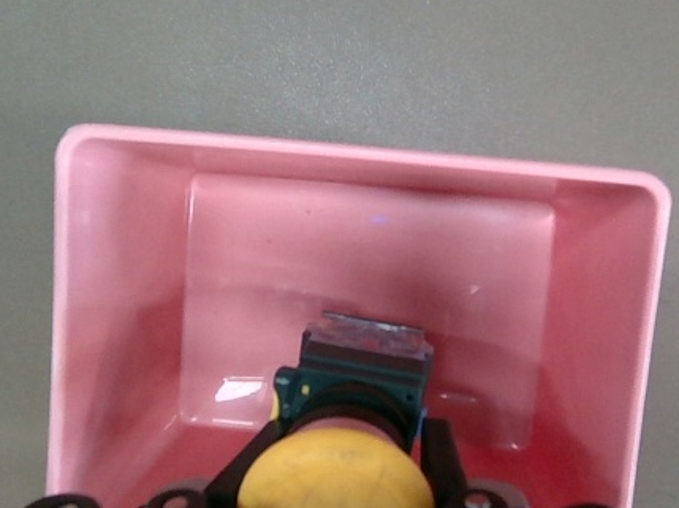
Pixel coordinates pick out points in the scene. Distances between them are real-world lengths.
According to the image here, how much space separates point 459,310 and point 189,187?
0.103 metres

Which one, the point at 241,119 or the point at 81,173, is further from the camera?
the point at 241,119

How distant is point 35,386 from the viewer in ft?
0.759

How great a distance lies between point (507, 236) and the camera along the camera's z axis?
0.208 metres

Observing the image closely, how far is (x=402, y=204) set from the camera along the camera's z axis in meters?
0.210

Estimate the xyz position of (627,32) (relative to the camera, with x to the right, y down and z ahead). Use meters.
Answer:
(0.098, -0.076, 0.198)

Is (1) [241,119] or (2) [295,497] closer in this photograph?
(2) [295,497]

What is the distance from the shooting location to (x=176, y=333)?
0.714ft

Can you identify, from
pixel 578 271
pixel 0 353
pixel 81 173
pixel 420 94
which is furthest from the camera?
pixel 0 353

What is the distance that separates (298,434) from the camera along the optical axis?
122 millimetres

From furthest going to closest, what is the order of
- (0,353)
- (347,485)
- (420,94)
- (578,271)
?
(0,353) → (420,94) → (578,271) → (347,485)

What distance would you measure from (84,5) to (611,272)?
192 millimetres

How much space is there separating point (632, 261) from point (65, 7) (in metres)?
0.199

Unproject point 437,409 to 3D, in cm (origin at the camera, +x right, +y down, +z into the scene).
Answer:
(3.5, 5.5, 21.8)

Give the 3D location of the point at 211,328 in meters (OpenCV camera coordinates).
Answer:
(-0.044, 0.026, 0.221)

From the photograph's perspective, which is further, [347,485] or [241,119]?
[241,119]

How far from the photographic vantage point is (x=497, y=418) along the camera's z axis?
0.217m

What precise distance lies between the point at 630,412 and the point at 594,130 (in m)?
0.100

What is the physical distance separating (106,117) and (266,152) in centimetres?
9.2

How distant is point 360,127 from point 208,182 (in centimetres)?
5.5

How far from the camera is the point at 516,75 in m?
0.203

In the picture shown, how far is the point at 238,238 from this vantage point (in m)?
0.216

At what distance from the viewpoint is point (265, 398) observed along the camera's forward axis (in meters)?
0.222
